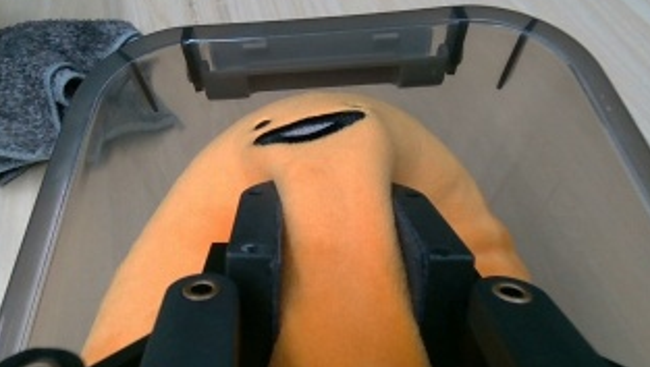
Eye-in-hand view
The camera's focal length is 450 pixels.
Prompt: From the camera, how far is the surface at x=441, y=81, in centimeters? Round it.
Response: 18 cm.

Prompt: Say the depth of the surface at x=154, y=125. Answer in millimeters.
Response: 164 mm.

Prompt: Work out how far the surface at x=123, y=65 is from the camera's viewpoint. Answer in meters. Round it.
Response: 0.15 m.

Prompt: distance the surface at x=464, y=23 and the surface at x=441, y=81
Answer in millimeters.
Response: 24 mm.

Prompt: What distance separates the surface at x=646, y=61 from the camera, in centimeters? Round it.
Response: 33 cm.

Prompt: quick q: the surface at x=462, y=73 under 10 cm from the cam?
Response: No.

